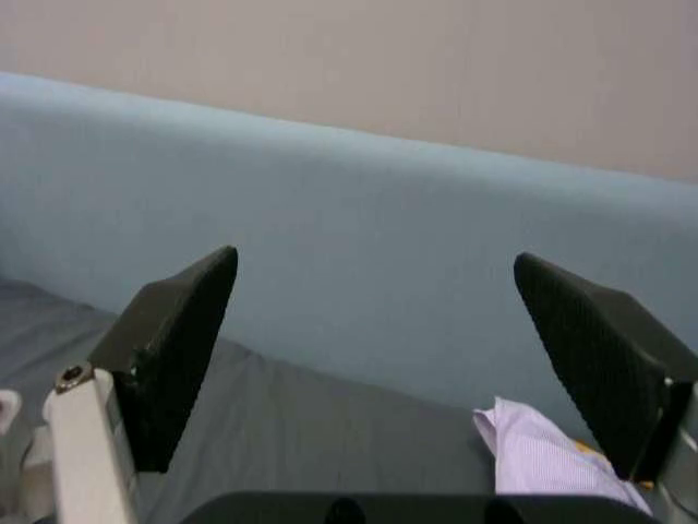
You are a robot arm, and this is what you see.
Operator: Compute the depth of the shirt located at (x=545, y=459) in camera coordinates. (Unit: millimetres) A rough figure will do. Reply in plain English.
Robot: That's 467 mm.
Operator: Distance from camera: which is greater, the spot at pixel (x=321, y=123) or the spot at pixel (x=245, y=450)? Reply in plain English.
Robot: The spot at pixel (x=321, y=123), it's more distant.
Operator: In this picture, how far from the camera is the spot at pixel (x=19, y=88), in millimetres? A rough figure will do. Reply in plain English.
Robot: About 766 mm.
